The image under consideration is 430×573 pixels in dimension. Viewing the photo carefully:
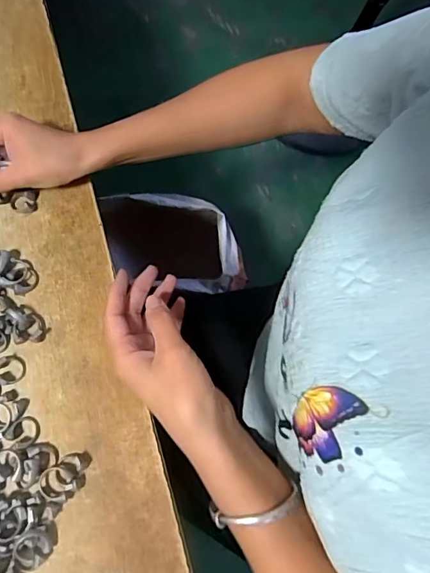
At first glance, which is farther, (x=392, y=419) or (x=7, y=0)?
(x=7, y=0)

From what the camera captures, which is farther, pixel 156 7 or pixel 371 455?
pixel 156 7

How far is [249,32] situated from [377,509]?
67.67 inches

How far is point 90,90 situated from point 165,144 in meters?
1.052

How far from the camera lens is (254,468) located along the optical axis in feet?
1.027

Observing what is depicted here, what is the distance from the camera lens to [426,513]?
0.721 ft

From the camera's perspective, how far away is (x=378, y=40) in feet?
1.102

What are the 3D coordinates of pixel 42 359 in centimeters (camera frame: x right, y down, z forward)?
(-14.7, 6.0, 36.7)

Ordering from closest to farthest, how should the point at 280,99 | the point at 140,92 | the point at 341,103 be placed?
1. the point at 341,103
2. the point at 280,99
3. the point at 140,92

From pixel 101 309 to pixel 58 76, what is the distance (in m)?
0.251

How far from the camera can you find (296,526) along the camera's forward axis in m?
0.319

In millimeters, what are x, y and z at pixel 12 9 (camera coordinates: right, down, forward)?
(-228, -312, 451)

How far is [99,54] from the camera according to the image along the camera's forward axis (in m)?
1.289

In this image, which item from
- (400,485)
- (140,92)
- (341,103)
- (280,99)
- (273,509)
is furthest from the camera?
(140,92)

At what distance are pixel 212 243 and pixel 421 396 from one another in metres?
0.756

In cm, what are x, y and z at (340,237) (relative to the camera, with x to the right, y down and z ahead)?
(6.9, -3.1, 27.9)

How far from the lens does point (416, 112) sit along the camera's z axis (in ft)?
0.887

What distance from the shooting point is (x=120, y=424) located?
0.366 m

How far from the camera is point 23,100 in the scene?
0.423 metres

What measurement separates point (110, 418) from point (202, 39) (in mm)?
1478

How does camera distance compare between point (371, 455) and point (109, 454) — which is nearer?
point (371, 455)

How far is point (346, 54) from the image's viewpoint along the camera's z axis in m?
0.354

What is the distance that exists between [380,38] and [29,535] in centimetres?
43.6
